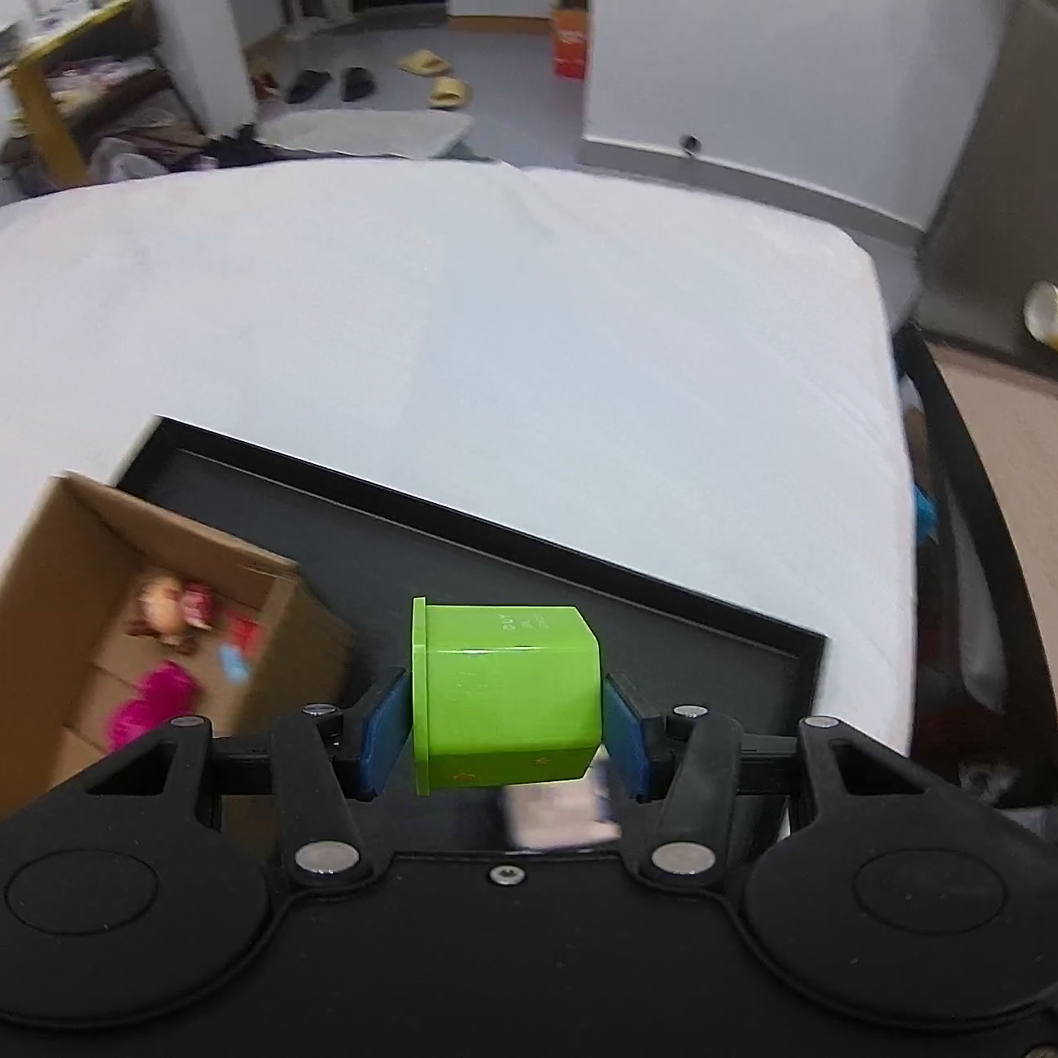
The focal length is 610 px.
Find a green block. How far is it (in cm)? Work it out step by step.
Pixel: (504, 681)
Opposite edges: (413, 696), (600, 694)
Apparent size = sqrt((600 - 413)^2 + (696 - 694)^2) = 187 px
Physical size: about 4.0 cm
Distance from the camera = focal length * physical size / apparent size = 610 * 4.0 / 187 = 13.0 cm
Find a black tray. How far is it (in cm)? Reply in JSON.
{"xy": [369, 545], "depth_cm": 33.3}
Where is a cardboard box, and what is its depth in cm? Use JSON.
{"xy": [52, 662], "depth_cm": 26.1}
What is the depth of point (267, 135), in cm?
148.9
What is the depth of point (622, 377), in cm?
38.9
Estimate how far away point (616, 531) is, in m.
0.338
